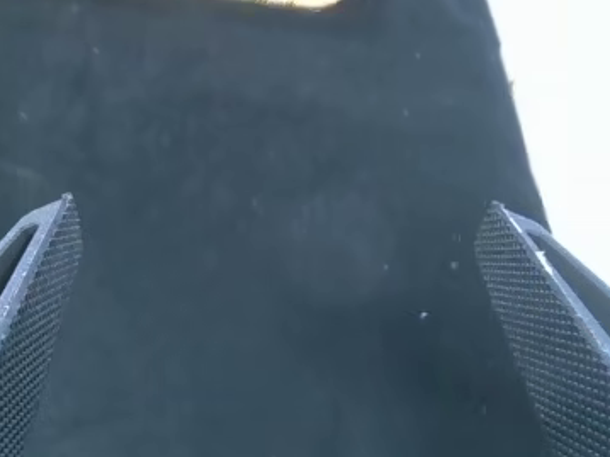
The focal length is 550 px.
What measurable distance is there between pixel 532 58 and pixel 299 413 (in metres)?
0.358

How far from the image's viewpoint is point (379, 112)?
1.377ft

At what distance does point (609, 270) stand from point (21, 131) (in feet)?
1.339

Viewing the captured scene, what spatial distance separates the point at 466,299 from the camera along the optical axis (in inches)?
14.39

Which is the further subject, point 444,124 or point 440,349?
point 444,124

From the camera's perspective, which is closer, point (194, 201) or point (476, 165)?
point (194, 201)

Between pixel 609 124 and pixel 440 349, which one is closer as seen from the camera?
pixel 440 349

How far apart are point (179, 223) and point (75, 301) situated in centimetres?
7.9

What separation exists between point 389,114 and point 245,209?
0.140 meters

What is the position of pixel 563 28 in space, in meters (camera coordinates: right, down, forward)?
(0.222, -0.174, 0.513)

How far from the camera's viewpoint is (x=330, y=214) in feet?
1.213

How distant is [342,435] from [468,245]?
0.514ft

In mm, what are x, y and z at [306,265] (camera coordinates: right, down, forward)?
(0, 24, 348)

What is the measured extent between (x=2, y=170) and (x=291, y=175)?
0.609ft

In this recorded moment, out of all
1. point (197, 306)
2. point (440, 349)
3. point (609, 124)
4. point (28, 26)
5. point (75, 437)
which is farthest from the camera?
point (609, 124)

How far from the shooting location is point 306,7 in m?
0.454

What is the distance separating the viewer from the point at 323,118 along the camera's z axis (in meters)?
0.406

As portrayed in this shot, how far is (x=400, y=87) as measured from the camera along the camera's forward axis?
436 millimetres

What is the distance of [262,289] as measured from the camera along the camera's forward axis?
1.095 ft

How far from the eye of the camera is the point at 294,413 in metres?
0.305

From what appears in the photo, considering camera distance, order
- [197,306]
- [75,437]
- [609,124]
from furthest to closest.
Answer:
[609,124], [197,306], [75,437]

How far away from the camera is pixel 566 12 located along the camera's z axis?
1.717 feet

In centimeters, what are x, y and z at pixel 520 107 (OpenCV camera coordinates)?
(16.6, -9.4, 45.5)
